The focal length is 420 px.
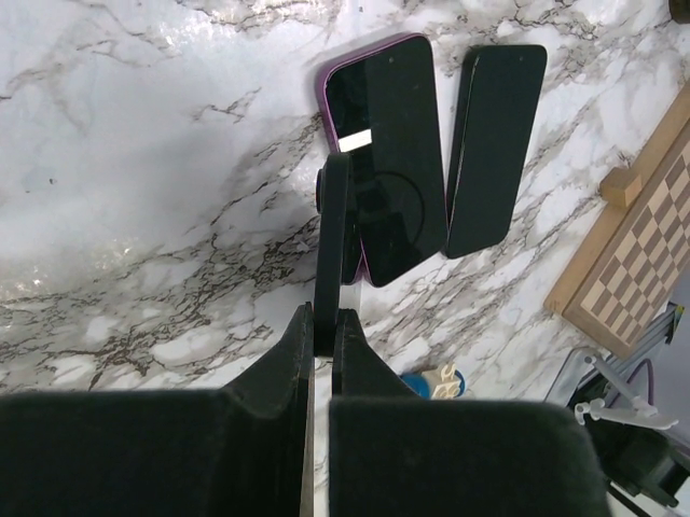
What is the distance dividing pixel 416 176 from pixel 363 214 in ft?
0.140

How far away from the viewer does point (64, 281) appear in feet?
0.608

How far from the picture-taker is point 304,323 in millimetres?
122

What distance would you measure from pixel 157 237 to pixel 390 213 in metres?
0.135

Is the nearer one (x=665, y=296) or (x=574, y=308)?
(x=574, y=308)

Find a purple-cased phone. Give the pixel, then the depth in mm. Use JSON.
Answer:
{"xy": [386, 162], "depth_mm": 244}

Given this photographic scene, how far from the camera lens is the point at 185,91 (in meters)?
0.181

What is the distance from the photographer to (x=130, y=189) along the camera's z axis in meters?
0.185

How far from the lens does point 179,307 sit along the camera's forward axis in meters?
0.222

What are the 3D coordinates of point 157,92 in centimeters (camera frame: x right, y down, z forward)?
(-7.9, -7.2, 17.5)

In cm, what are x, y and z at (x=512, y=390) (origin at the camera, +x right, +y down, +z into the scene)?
(19.8, 15.2, 50.5)

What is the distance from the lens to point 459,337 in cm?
38.9

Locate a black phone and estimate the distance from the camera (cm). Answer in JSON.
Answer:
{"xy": [494, 145], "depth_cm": 28.9}

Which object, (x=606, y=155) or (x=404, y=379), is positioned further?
(x=606, y=155)

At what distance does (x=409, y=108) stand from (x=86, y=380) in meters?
0.222

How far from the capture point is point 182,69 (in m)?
0.177

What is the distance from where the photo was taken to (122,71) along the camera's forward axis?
165mm

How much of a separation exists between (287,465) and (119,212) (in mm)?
167
